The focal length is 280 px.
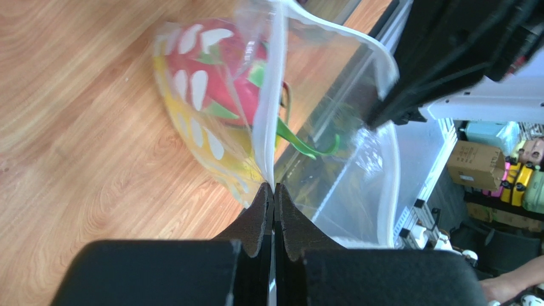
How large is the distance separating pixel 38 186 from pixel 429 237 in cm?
106.6

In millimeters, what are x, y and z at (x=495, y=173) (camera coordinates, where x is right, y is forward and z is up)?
(2346, 2916, -186)

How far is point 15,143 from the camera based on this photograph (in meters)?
0.267

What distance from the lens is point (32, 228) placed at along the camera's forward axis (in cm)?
28.7

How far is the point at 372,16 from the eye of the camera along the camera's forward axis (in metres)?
0.573

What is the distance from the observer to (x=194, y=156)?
0.382 meters

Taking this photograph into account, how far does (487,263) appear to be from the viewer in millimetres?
2501

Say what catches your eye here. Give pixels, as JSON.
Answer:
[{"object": "zipper", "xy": [270, 114]}]

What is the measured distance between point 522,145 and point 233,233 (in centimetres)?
427.9

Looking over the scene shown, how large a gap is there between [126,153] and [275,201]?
0.281 m

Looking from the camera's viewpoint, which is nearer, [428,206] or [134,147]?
[134,147]

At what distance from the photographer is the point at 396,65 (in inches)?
6.74

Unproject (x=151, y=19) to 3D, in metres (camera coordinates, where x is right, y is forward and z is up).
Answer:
(-0.146, 0.320, 0.159)

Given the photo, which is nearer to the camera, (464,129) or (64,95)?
(64,95)

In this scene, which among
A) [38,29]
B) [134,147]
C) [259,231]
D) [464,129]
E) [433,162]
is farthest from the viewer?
[464,129]

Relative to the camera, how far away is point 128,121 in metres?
0.325

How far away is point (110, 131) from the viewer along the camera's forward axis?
31.6cm

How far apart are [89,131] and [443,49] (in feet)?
1.103
